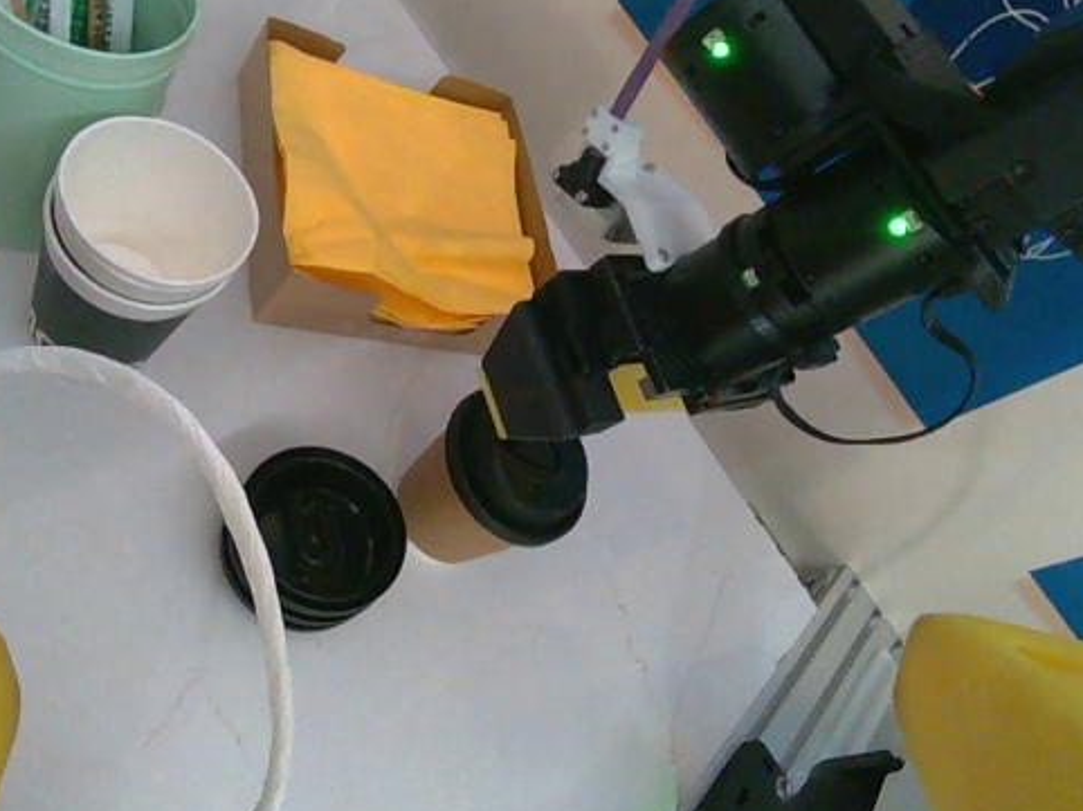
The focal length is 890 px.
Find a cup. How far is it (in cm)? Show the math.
Pixel: (156, 212)
Endpoints: (55, 210), (257, 210)
Size in pixels = 257 − 55 = 202 px
Actual size ≈ 8.8 cm
Distance from the camera = focal length × actual size ÷ size in pixels = 890 × 8.8 ÷ 202 = 38.8 cm
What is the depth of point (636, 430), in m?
0.680
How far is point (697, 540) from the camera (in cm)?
65.8
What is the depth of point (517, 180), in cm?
67.4
